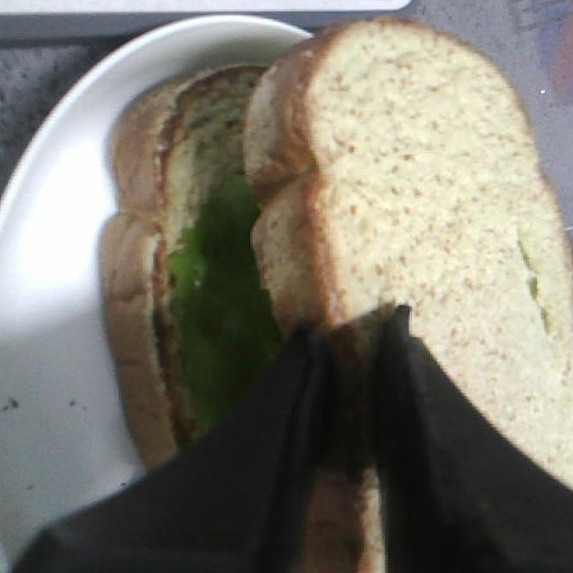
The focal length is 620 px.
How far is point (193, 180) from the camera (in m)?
0.15
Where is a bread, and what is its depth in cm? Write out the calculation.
Position in the image: (178, 138)
Edges: (129, 428), (193, 75)
Size in pixels = √((193 - 129)² + (428 - 75)²) = 359 px
True size ≈ 8.4 cm
Distance = focal length × true size / size in pixels = 620 × 8.4 / 359 = 14.5 cm
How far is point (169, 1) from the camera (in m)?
0.17
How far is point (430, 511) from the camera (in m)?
0.08
